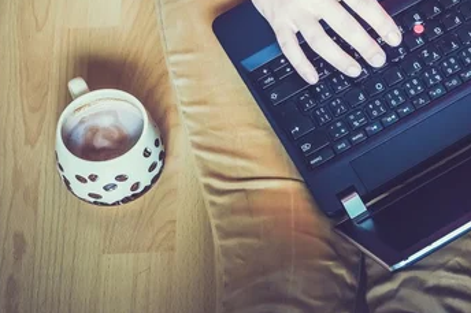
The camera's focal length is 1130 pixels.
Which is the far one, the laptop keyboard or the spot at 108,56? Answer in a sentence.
The spot at 108,56 lies farther out.

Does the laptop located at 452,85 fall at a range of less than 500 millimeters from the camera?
Nope.

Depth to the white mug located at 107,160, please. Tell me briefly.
Depth: 976 millimeters.

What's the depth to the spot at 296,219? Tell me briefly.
936 millimeters or so.

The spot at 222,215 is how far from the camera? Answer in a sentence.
It's roughly 951 millimeters from the lens.

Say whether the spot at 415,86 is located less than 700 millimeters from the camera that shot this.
Nope.

